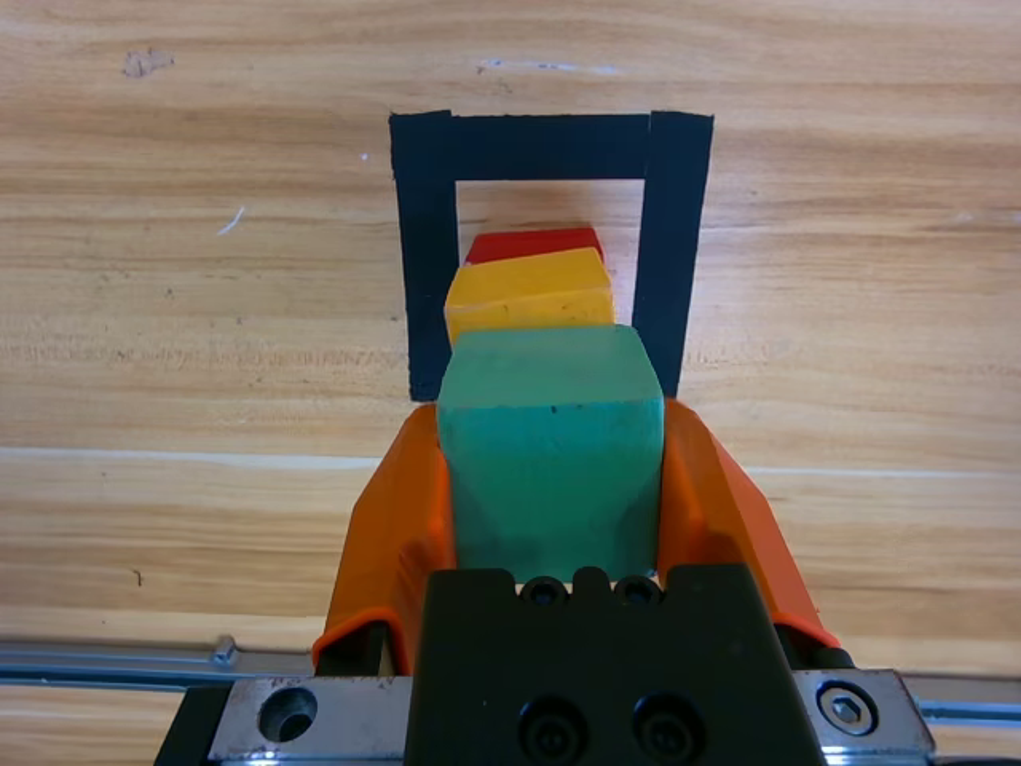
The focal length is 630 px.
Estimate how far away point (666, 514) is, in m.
0.119
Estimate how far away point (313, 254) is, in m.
0.222
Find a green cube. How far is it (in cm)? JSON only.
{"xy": [551, 455], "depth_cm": 11.8}
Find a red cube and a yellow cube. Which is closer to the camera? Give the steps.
Red cube: pixel (533, 244), depth ≈ 18.8 cm
Yellow cube: pixel (530, 296), depth ≈ 14.7 cm
Comparison: 14.7 < 18.8
Closer: yellow cube
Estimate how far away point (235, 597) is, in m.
0.297
